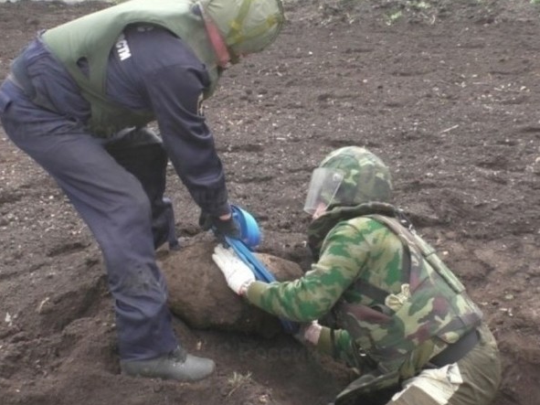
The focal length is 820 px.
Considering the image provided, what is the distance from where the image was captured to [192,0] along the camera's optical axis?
3456 mm

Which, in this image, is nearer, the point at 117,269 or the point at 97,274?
the point at 117,269

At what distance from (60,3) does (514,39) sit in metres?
7.53

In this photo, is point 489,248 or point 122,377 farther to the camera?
point 489,248

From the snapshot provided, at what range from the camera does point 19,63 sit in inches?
141

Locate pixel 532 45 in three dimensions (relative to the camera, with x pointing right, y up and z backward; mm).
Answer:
(2982, 1787, -9452)

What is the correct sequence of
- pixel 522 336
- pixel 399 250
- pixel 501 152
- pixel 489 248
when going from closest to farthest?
pixel 399 250
pixel 522 336
pixel 489 248
pixel 501 152

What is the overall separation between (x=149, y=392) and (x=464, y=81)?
19.2ft

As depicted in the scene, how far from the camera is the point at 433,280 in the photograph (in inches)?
132

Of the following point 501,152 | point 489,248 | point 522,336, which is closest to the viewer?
point 522,336

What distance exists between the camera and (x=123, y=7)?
136 inches

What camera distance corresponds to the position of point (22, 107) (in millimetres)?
3515

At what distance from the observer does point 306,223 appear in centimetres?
514

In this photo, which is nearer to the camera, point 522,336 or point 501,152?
point 522,336

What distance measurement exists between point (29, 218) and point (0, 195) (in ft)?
1.68

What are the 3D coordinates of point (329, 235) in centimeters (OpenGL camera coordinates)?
(24, -13, -334)

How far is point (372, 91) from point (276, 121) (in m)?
1.28

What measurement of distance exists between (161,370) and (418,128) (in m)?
4.15

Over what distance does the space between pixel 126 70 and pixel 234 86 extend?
5.26m

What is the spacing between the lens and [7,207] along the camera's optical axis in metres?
5.47

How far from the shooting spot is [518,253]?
487 centimetres

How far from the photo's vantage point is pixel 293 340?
4.01 meters

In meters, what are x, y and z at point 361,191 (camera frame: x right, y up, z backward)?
(0.37, 0.04, -3.38)
